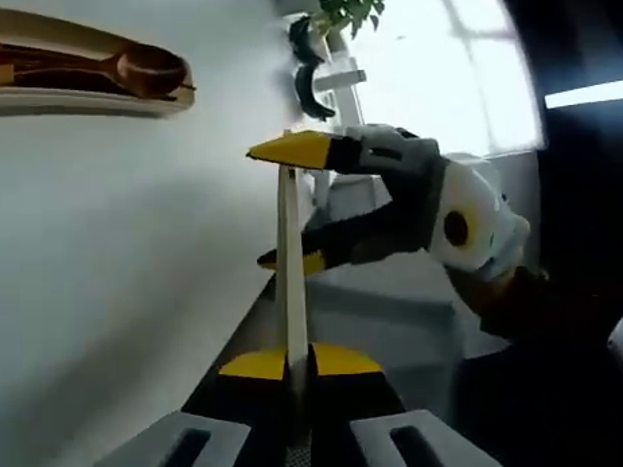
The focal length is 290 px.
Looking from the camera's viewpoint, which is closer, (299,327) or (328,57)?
(299,327)

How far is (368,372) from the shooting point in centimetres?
8.2

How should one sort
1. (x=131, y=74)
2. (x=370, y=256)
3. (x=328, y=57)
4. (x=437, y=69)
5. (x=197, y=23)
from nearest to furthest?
(x=131, y=74), (x=370, y=256), (x=197, y=23), (x=328, y=57), (x=437, y=69)

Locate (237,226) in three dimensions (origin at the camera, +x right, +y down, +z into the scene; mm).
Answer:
(-85, -7, 319)

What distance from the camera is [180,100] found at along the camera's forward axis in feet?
0.63

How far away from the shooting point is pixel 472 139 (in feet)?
6.83

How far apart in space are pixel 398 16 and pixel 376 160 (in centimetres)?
257.9

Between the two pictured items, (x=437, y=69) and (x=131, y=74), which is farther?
(x=437, y=69)

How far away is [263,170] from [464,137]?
230.4 cm

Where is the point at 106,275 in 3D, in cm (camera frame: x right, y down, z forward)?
(-12.7, 2.8, 14.3)

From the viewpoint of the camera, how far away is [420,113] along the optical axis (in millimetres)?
2127

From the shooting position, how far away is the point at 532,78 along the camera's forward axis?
172.8cm

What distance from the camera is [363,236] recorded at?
214 mm

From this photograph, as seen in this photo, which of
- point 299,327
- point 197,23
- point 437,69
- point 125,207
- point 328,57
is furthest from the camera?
point 437,69

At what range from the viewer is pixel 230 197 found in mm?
313

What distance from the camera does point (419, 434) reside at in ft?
0.17

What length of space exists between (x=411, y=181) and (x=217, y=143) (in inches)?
8.33

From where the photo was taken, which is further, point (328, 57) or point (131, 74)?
point (328, 57)

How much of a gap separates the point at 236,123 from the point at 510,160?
2537 millimetres

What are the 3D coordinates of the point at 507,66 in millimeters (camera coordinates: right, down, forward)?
(1780, -1464, 1765)

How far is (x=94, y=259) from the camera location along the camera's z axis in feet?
0.44

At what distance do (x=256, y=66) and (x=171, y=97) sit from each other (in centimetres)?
31.7

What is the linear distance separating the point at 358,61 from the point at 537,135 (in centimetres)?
180.6
